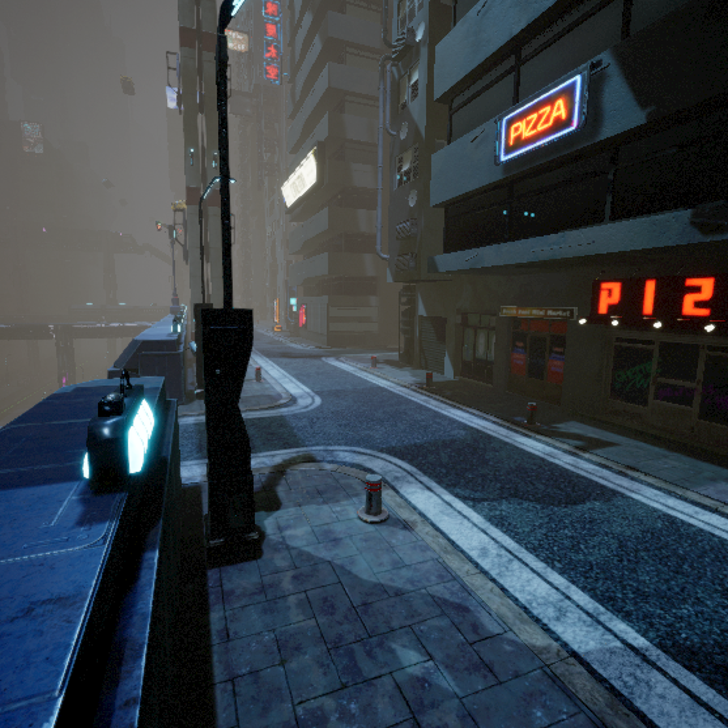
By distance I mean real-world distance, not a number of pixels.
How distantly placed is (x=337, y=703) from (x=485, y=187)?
10765 millimetres

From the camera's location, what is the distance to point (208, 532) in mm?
5062

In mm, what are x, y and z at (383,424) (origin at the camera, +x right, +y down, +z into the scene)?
(500, 1564, 10906)

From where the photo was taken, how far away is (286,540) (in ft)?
18.2

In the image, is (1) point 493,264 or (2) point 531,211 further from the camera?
(1) point 493,264

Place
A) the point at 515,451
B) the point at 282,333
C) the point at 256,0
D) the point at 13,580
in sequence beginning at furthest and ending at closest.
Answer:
1. the point at 256,0
2. the point at 282,333
3. the point at 515,451
4. the point at 13,580

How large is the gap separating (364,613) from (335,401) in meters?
9.11

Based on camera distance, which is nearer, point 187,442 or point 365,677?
point 365,677

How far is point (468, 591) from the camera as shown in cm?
464

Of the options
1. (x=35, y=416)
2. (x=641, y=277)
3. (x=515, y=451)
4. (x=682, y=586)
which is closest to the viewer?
(x=35, y=416)

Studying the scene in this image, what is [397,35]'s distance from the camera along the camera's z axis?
17.3m

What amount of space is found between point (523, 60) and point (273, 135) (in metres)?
57.8

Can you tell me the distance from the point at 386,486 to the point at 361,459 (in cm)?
136

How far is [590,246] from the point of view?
7853 mm

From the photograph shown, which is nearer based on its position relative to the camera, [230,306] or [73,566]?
[73,566]

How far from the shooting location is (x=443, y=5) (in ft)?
50.0

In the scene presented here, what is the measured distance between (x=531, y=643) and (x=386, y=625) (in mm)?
1344

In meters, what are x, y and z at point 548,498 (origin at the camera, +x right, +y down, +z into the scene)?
(2.99, 2.19, 6.89)

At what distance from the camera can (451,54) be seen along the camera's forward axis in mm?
11462

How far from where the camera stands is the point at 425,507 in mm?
6546

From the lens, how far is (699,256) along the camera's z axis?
803 centimetres

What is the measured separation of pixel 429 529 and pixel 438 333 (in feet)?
43.4

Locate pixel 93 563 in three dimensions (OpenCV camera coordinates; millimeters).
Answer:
(-1163, 859, 1781)
